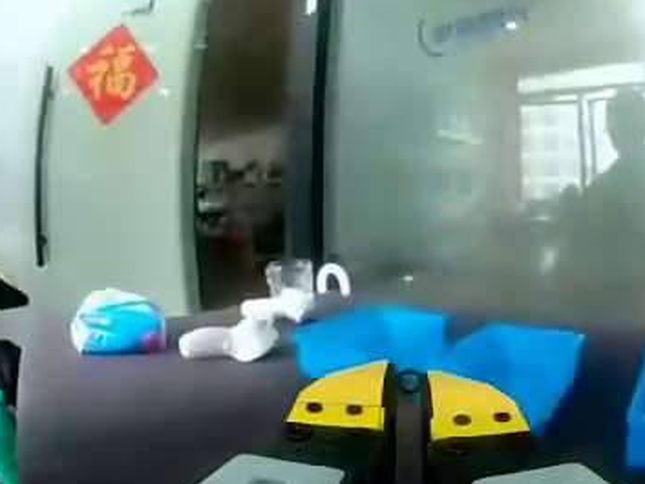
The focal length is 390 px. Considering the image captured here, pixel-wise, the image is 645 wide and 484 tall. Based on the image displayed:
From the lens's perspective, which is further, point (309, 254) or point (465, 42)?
point (309, 254)

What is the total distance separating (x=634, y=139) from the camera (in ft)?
1.344

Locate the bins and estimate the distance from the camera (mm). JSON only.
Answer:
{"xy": [371, 335], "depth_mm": 526}

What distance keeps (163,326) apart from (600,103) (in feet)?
2.343

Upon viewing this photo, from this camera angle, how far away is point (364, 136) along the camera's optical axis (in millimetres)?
829

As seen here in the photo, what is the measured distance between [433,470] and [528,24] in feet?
2.229

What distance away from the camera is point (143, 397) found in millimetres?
371

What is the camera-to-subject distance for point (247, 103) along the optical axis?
1.353m

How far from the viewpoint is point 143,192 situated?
5.120 ft

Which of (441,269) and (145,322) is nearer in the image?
(145,322)

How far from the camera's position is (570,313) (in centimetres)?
52.4

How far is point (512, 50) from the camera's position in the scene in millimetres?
539

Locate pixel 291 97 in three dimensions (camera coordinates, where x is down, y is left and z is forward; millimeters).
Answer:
(-358, 89, 934)

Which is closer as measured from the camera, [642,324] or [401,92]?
[642,324]

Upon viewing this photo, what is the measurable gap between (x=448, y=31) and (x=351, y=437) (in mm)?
743

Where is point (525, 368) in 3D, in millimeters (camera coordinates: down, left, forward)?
(151, -218, 380)

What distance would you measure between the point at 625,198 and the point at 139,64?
5.829 ft

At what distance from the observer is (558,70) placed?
0.484 metres
